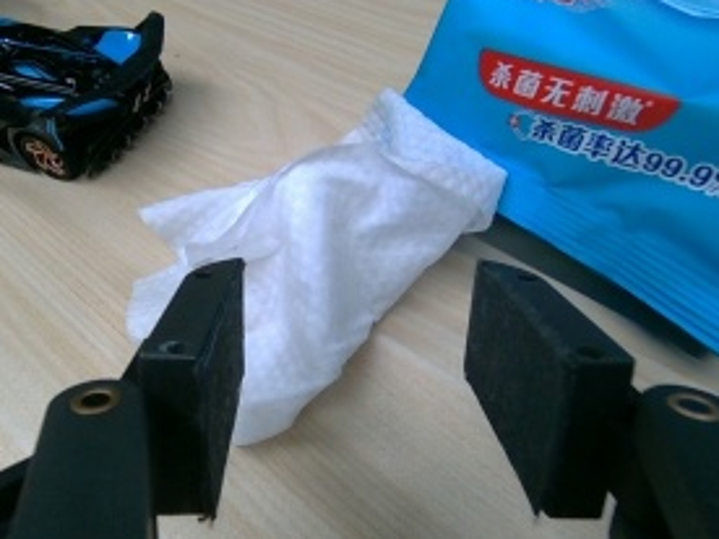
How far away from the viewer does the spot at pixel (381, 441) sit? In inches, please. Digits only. 5.5
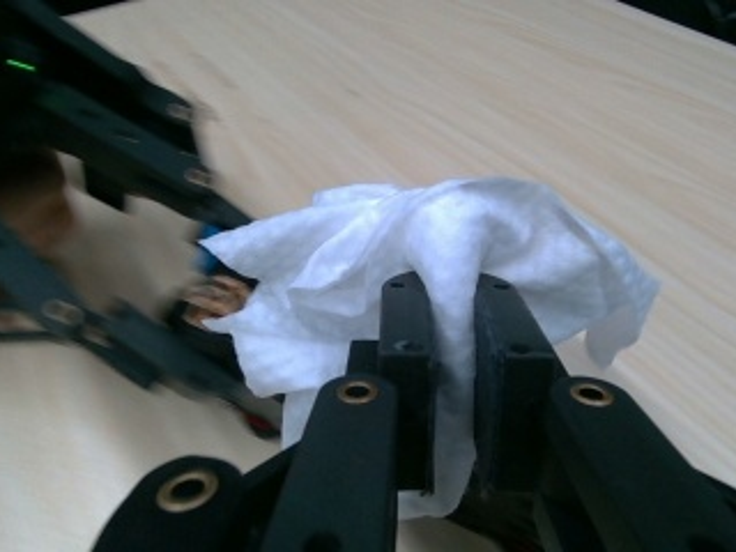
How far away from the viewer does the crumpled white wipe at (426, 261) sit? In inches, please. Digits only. 3.8
